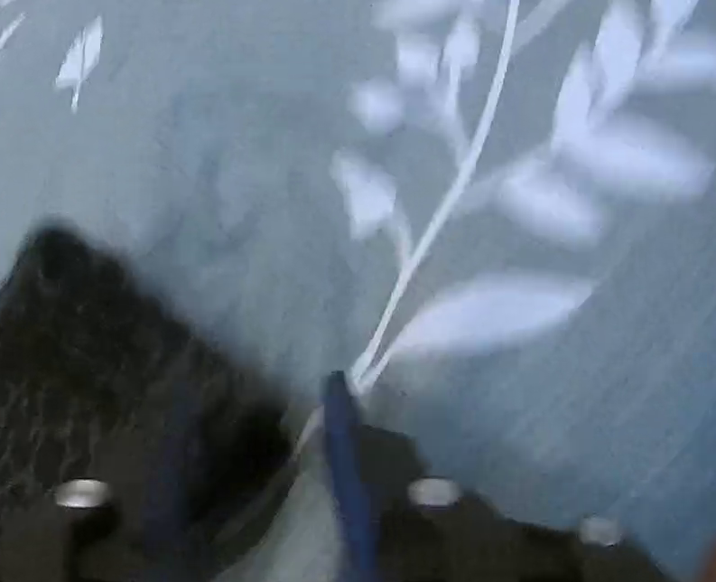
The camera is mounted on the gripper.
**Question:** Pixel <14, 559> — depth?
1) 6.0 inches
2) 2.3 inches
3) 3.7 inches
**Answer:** 2)

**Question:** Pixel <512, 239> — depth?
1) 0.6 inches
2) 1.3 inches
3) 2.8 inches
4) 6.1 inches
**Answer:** 4)

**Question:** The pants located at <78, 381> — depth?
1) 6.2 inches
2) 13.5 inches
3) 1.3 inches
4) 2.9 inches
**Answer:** 1)

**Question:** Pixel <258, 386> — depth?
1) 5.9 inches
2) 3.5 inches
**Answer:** 1)

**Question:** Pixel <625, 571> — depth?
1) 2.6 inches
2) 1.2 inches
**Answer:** 1)

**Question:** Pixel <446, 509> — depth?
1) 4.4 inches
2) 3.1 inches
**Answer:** 2)

